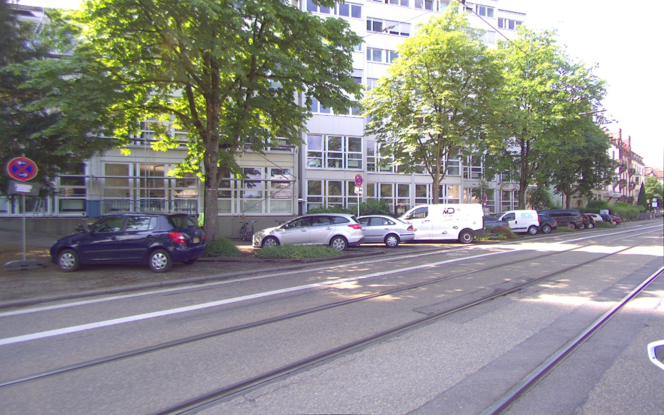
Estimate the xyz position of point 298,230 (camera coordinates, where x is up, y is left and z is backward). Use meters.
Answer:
(-0.79, 1.42, -13.45)

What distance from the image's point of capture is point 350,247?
38.9 ft

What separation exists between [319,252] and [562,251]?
8785 mm

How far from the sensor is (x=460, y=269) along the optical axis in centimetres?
840

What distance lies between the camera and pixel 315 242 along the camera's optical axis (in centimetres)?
1150

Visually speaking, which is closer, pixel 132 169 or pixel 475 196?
pixel 132 169

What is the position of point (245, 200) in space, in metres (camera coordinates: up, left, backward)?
(0.56, 5.47, -20.96)

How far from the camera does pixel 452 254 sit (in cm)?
1163

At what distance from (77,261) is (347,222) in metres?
8.57

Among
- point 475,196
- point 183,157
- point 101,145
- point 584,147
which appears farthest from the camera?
point 475,196

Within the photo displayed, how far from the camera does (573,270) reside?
336 inches

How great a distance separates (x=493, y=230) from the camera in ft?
65.4

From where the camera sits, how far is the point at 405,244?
14.7 meters

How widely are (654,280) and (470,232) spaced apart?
993cm

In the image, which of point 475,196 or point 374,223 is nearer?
point 374,223

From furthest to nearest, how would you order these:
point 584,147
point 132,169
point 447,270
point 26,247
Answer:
point 584,147, point 132,169, point 26,247, point 447,270

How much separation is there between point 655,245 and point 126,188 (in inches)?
1002

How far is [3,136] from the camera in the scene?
10212 mm

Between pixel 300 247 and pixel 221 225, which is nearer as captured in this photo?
pixel 221 225

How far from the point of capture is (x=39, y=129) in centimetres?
1056

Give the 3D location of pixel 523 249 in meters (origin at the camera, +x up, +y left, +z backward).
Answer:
(-1.43, -7.12, -12.86)

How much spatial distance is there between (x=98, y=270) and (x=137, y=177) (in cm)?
1705

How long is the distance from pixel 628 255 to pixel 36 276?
16519 mm
